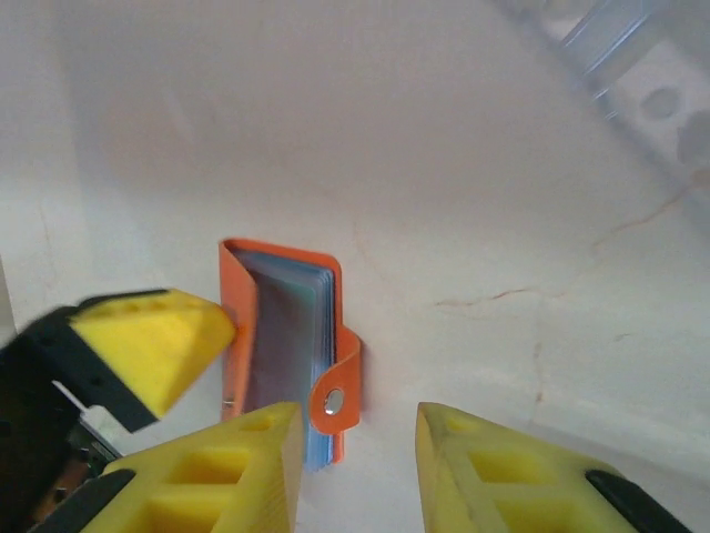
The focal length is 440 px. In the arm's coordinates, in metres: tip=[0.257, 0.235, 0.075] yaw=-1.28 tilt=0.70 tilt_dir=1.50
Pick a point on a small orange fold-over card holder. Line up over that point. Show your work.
Small orange fold-over card holder: pixel (237, 285)
Where the gripper would land: (486, 329)
Offset right in the picture ~ -0.117 m
Offset up in the picture ~ -0.004 m
Picture right, in the arm's axes = (cos(yaw), sin(yaw)) = (cos(-1.28), sin(-1.28)) = (0.287, -0.958)
Picture up, in the arm's axes = (-sin(yaw), cos(yaw)) = (0.958, 0.287)
Move = offset right * picture right + offset up * picture up = -0.117 * (0.287, -0.958) + (-0.004) * (0.958, 0.287) = (-0.037, 0.111) m
Goal = tip + move = (0.257, 0.235) + (-0.037, 0.111) = (0.220, 0.346) m
Length of the move = sqrt((-0.037)**2 + 0.111**2) = 0.117 m
Lined up before the move (within 0.02 m)? 0.117 >= 0.02, so no
